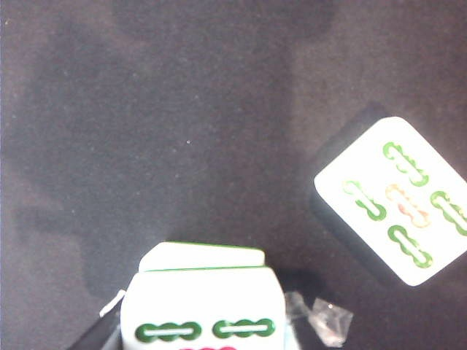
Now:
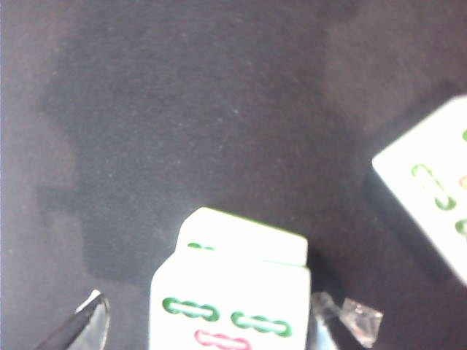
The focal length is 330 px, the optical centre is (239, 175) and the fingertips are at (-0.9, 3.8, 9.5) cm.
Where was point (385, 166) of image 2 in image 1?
[324, 184]
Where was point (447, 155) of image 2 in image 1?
[373, 171]
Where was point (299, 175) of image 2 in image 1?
[252, 196]
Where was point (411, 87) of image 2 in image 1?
[342, 111]
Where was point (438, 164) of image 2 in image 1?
[365, 179]
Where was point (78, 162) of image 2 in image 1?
[41, 200]
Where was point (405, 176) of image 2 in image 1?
[339, 193]
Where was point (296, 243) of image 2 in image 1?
[255, 256]
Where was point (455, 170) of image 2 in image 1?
[381, 184]
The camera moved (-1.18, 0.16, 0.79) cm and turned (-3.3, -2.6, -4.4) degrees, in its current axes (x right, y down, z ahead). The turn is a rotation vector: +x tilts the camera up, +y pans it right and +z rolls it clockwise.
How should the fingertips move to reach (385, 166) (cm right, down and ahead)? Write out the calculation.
In image 1: (324, 184)
Lens distortion: small
With the camera's turn undone = (324, 184) rotated by (3.3, 2.6, 4.4) degrees = (340, 172)
Disparity in x = 340 - 385 = -45 px
Pixels from centre = 340 - 239 = 101 px
Depth = (focal length * move right - pixels from centre * move ahead) / disparity = (330 * (-1.18) - 101 * 0.79) / (-45) = (-389.4 - 79.79) / (-45) = -469.19 / (-45) = 10.4 cm
Right of the camera = (x - centre x) * depth / focal length = (385 - 239) * 10.4 / 330 = 4.6 cm
Down from the camera = (y - centre y) * depth / focal length = (166 - 175) * 10.4 / 330 = -0.3 cm
Offset = (right, down, depth) - fingertips = (4.6, -0.3, 10.4) - (-0.9, 3.8, 9.5) = (5.5, -4.1, 0.9) cm
Is that point where the fingertips would close? no
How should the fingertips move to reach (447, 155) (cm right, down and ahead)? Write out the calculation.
In image 1: (373, 171)
Lens distortion: small
With the camera's turn undone = (373, 171) rotated by (3.3, 2.6, 4.4) degrees = (392, 163)
Disparity in x = 392 - 447 = -55 px
Pixels from centre = 392 - 239 = 153 px
Depth = (focal length * move right - pixels from centre * move ahead) / disparity = (330 * (-1.18) - 153 * 0.79) / (-55) = (-389.4 - 120.87) / (-55) = -510.27 / (-55) = 9.3 cm
Right of the camera = (x - centre x) * depth / focal length = (447 - 239) * 9.3 / 330 = 5.9 cm
Down from the camera = (y - centre y) * depth / focal length = (155 - 175) * 9.3 / 330 = -0.6 cm
Offset = (right, down, depth) - fingertips = (5.9, -0.6, 9.3) - (-0.9, 3.8, 9.5) = (6.8, -4.4, -0.2) cm
Is that point where the fingertips would close? no
